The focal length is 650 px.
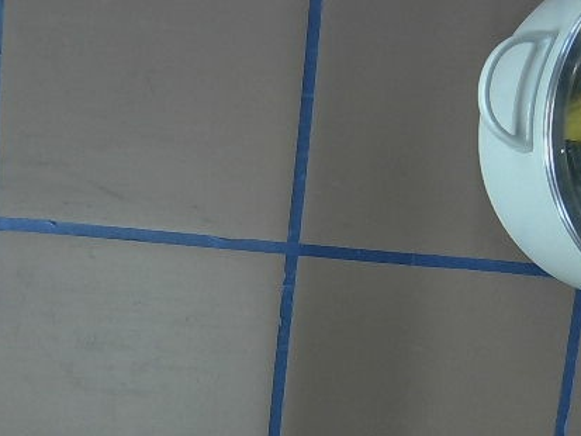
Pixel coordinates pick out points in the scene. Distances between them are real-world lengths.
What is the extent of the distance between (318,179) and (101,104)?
0.585 ft

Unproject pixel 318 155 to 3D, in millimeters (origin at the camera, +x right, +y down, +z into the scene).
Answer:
(22, -50, 517)

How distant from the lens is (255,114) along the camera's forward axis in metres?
0.513

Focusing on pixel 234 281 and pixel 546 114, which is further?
pixel 234 281

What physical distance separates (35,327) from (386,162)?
12.19 inches

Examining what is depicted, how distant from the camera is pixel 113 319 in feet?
1.712

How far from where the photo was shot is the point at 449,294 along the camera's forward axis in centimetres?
53.0

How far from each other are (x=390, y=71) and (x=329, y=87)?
4.9cm

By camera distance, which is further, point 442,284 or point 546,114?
point 442,284

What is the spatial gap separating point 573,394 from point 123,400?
1.227 feet

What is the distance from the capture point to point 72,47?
1.652 feet

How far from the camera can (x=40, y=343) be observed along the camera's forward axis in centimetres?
52.2

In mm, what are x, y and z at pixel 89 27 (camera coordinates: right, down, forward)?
(-154, -146, 503)

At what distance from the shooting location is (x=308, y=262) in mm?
524

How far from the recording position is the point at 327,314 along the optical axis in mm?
528

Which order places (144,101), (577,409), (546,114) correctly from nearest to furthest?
(546,114), (144,101), (577,409)

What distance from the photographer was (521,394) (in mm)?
539

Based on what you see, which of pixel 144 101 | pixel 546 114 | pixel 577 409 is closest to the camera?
pixel 546 114

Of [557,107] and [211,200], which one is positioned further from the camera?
[211,200]

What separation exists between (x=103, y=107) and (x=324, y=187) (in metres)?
0.183

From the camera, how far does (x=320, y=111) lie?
0.515 meters

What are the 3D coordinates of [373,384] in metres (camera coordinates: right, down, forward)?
(0.069, 0.138, 0.534)

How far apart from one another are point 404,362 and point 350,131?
0.194 m
